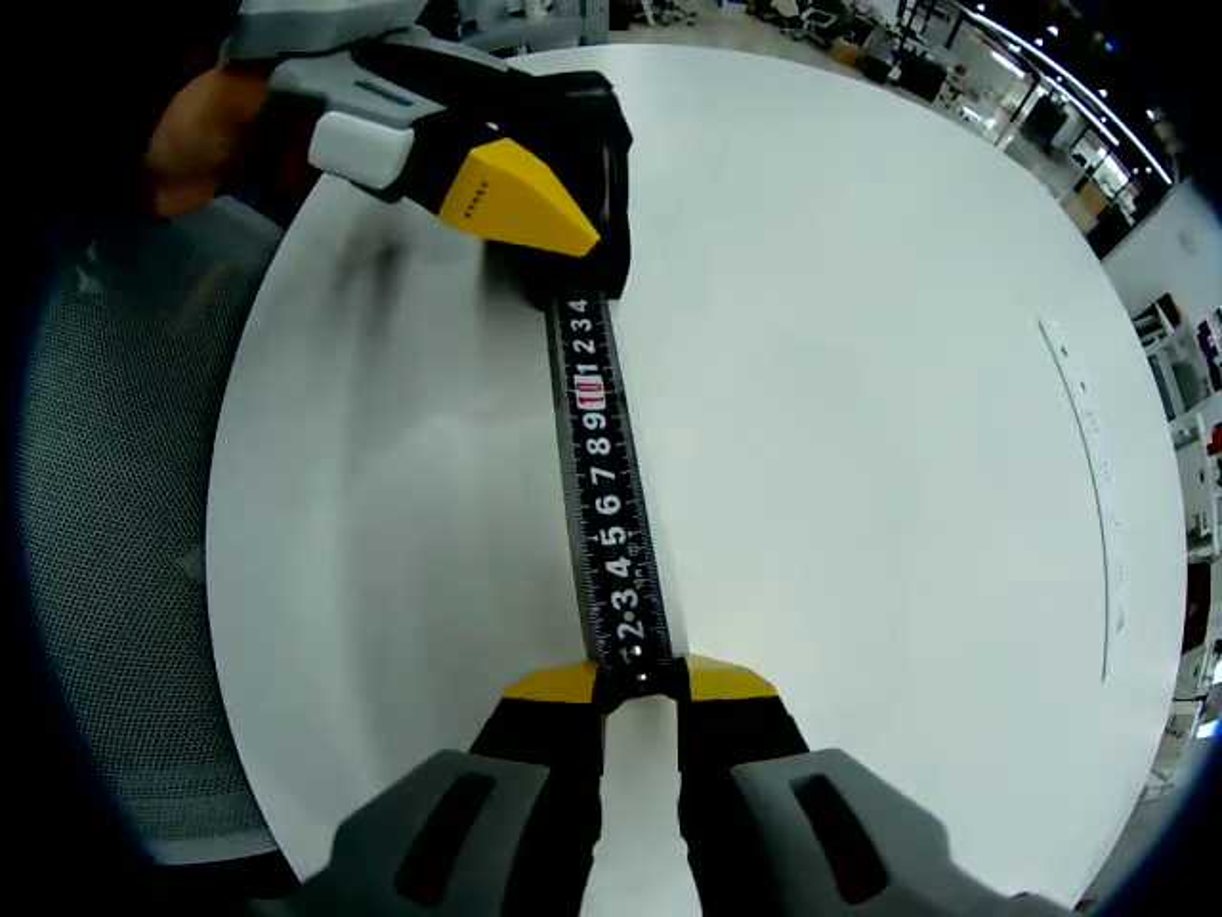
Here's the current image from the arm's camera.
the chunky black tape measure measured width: 2.3 centimeters
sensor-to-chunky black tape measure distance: 11.8 centimeters
